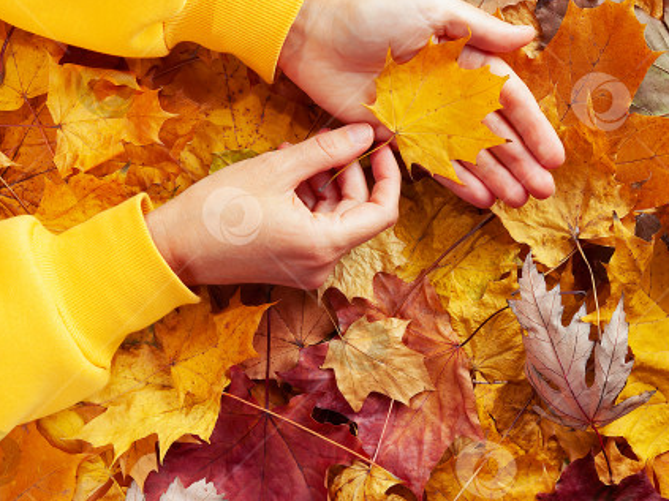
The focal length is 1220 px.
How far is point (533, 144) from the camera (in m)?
0.673
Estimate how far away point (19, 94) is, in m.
0.700
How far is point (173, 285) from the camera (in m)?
0.647
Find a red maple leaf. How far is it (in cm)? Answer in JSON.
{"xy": [263, 459], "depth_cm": 66.7}
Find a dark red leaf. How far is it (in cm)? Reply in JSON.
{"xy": [426, 410], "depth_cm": 67.3}
